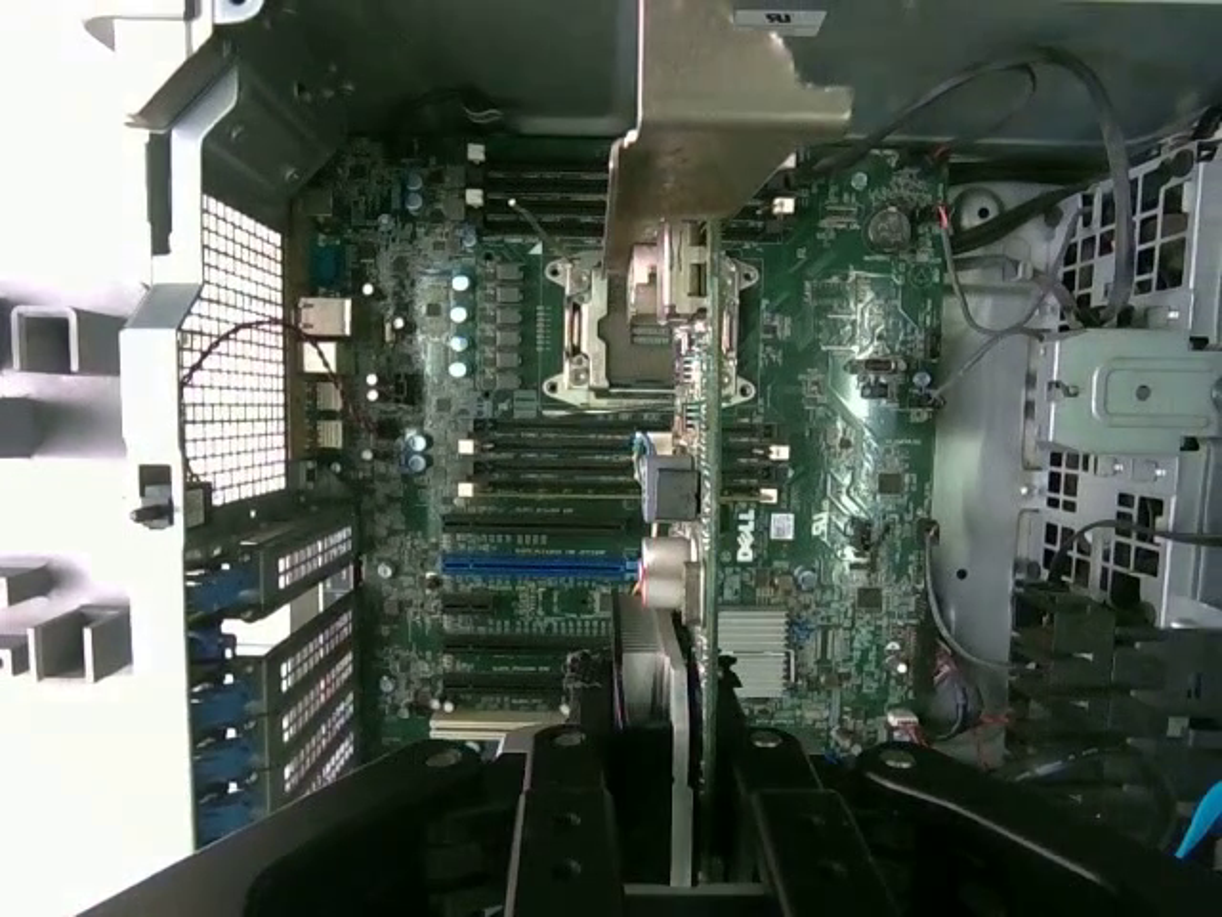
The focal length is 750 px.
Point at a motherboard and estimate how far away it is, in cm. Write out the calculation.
Pixel: (485, 444)
Edge pixels: (312, 442), (932, 448)
Apparent span = sqrt((932 - 312)^2 + (448 - 442)^2) = 620 px
Real span ≈ 30.1 cm
Depth = focal length * real span / apparent span = 750 * 30.1 / 620 = 36.4 cm
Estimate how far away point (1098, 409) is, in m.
0.292
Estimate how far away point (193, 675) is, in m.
0.250
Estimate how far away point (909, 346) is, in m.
0.367
